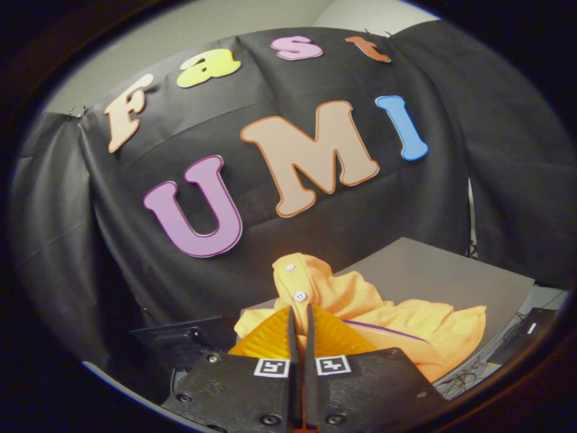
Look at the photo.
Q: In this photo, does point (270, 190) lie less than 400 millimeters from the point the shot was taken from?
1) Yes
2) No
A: 2
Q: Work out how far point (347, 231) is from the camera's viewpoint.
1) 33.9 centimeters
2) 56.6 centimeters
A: 2
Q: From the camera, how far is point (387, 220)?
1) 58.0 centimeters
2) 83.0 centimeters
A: 1
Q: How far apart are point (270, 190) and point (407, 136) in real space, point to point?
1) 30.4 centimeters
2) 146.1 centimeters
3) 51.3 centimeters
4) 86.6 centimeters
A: 3
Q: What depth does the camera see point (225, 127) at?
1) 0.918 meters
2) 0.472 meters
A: 2
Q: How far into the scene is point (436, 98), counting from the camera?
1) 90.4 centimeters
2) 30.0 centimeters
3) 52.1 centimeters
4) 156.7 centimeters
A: 3
